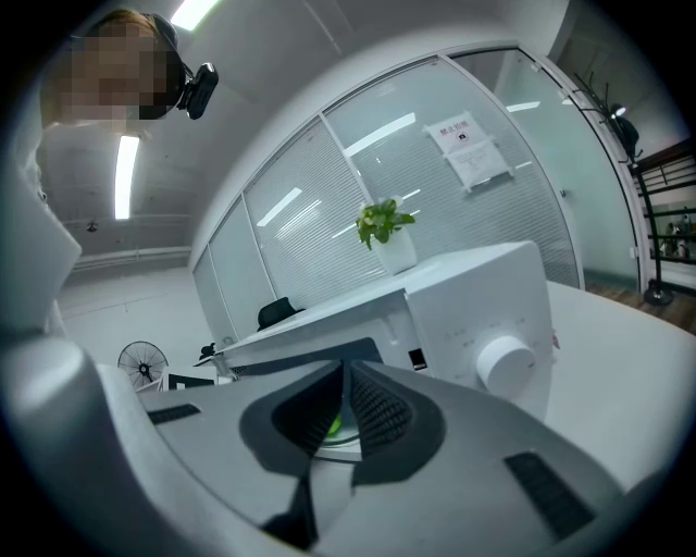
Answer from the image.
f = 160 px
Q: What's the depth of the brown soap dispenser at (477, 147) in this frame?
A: I can't answer that: there isn't a brown soap dispenser in the photo.
